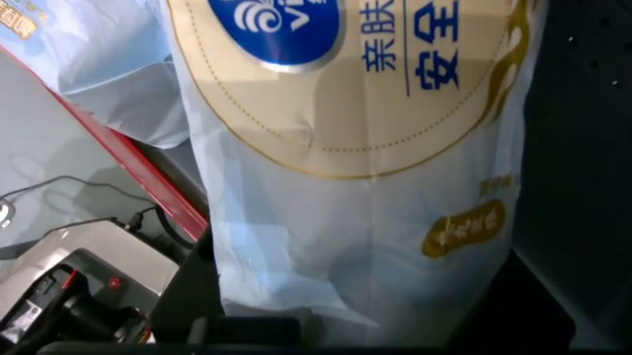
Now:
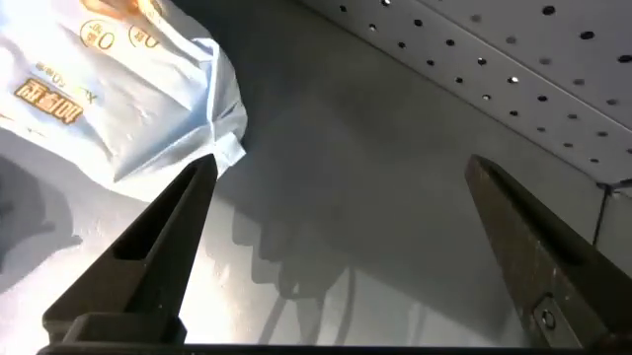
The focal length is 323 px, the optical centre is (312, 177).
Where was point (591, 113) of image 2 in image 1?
out of view
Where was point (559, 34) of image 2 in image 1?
out of view
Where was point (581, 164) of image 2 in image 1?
out of view
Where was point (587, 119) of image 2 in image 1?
out of view
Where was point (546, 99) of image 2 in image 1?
out of view
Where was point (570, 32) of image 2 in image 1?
out of view
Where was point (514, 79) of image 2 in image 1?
out of view
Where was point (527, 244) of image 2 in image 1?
on the gripper
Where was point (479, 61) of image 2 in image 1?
out of view
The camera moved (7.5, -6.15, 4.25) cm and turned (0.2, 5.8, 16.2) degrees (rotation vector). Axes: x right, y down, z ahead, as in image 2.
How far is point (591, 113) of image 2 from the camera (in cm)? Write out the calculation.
Match in image 1: out of view, so can't triangulate
Estimated depth ≈ 22.0 cm
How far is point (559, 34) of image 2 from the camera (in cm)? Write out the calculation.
Match in image 1: out of view, so can't triangulate
Estimated depth ≈ 18.8 cm
